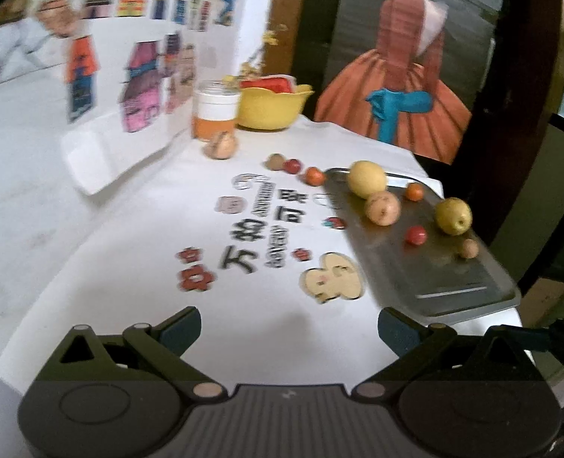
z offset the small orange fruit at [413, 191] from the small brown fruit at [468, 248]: 4 inches
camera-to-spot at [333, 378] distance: 7 inches
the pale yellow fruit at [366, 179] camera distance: 14 inches
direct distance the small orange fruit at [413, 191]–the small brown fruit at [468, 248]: 6 inches
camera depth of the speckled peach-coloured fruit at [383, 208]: 13 inches
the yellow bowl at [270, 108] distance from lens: 20 inches
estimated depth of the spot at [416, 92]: 32 inches
